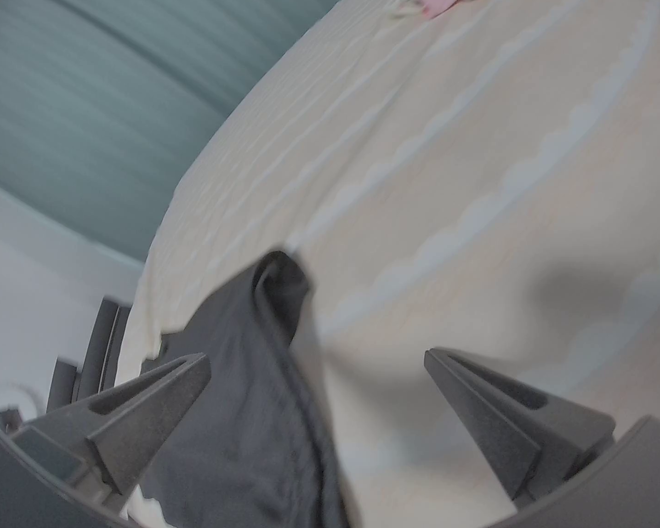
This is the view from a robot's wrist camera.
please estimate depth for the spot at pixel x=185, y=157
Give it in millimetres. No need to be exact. The depth is 1366 mm.
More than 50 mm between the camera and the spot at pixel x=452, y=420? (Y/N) Y
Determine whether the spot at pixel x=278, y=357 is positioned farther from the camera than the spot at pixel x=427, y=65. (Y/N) N
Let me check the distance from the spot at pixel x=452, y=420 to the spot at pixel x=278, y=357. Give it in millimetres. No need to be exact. It's about 95 mm.
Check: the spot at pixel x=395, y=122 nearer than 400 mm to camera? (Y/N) Y
